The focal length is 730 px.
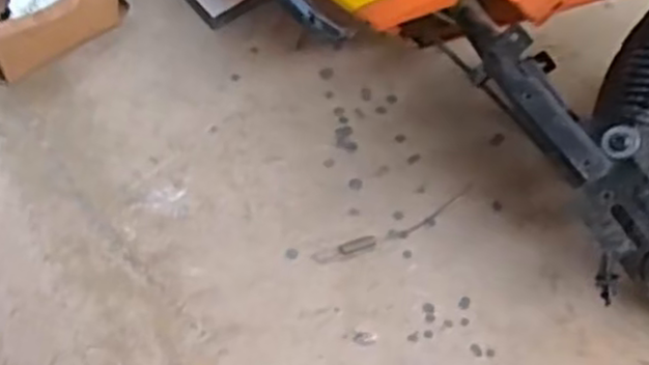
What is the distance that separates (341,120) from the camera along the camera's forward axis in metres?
0.946

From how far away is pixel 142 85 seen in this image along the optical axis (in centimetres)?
95.8

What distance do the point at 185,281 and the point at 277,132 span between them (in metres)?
0.233

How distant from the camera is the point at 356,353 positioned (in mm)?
784

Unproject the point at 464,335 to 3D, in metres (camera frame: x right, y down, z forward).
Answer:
(0.147, 0.165, 0.806)

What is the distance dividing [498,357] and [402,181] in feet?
0.760

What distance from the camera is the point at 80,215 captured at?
843mm

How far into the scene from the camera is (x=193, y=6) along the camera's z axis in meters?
1.006

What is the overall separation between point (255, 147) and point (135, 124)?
0.521 feet

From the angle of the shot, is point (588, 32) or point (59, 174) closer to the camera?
point (59, 174)

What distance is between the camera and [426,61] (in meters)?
1.005

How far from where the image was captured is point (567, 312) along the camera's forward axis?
0.831 m

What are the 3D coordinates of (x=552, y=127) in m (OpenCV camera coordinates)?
(0.197, -0.046, 0.707)

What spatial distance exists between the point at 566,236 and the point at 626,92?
9.07 inches

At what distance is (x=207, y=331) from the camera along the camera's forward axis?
77.6cm

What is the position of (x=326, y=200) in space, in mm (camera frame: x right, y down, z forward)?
(-1, 22, 880)

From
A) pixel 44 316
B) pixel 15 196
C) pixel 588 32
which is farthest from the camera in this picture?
pixel 588 32

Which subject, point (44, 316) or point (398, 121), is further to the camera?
point (398, 121)

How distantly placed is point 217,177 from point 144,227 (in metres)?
0.109

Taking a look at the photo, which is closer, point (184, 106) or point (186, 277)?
point (186, 277)

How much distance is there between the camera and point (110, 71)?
0.963 meters

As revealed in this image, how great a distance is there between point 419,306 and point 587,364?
177mm

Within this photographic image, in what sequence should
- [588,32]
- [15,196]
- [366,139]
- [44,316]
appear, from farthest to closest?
1. [588,32]
2. [366,139]
3. [15,196]
4. [44,316]
